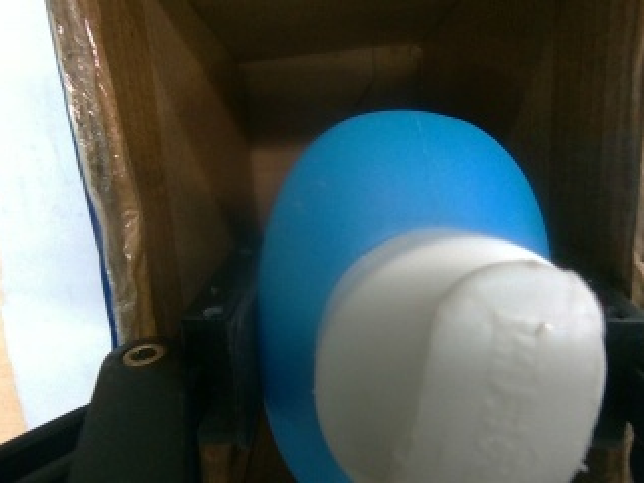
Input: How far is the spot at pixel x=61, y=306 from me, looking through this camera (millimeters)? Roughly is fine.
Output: 252 mm
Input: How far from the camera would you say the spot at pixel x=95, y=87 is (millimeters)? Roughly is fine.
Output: 70 mm
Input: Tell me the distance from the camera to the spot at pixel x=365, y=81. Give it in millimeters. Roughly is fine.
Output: 226 mm
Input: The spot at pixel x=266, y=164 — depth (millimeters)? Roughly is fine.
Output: 234 mm
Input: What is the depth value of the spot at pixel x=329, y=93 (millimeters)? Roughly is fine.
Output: 228 mm
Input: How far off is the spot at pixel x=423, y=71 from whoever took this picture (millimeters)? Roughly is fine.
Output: 217 mm
